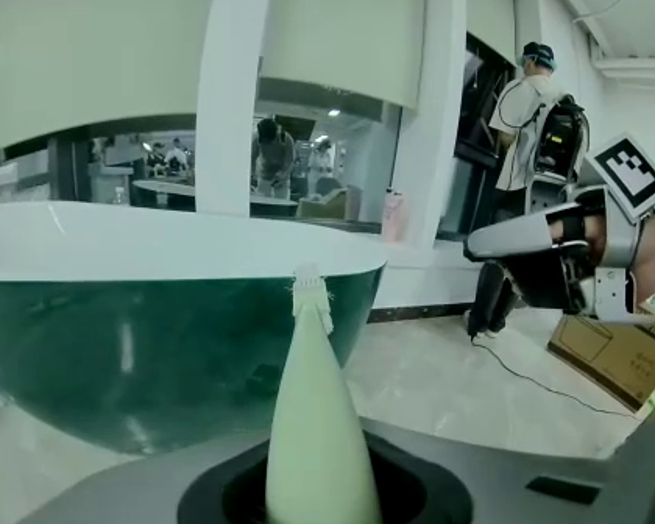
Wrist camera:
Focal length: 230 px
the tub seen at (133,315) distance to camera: 26.8 cm
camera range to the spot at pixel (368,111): 125.2 cm
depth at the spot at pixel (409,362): 94.3 cm
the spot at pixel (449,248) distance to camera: 132.3 cm
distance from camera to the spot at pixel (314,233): 89.3 cm
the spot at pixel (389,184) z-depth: 142.5 cm
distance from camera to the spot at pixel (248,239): 85.0 cm
